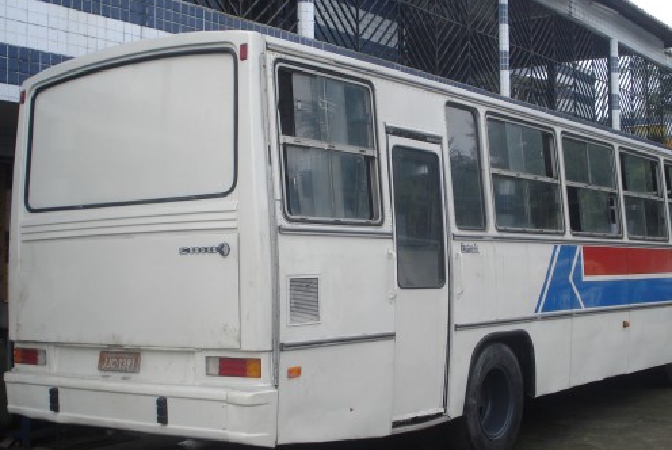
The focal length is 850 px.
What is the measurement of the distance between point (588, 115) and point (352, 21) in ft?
20.4

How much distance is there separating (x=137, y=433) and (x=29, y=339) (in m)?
1.24

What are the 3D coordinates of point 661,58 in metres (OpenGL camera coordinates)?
(7.34, 3.74, -19.02)

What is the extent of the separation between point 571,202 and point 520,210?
3.12ft

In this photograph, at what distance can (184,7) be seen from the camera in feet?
28.0

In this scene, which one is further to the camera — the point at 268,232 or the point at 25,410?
the point at 25,410

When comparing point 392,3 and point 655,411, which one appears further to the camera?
point 392,3

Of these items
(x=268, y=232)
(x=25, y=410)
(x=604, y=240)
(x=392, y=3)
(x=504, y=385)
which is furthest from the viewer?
(x=392, y=3)

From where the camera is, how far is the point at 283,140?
16.8 ft

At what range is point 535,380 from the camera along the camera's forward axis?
7297 mm

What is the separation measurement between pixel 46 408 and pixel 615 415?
5948 mm

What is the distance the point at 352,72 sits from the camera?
18.6ft

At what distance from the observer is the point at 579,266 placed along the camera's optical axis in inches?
318

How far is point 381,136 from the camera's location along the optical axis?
582 cm

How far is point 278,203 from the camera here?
16.4 feet

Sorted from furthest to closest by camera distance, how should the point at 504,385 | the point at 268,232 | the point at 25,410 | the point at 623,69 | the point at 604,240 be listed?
the point at 623,69 > the point at 604,240 > the point at 504,385 > the point at 25,410 > the point at 268,232

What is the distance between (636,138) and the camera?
964cm

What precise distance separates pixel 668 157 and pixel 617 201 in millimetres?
1795

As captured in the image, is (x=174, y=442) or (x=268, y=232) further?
(x=174, y=442)

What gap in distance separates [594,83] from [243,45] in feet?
41.4

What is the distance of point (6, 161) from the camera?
27.3 ft

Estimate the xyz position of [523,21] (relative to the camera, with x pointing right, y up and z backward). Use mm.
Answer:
(3274, 3558, -14827)

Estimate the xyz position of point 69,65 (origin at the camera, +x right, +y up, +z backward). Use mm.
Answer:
(-1846, 1105, -6022)
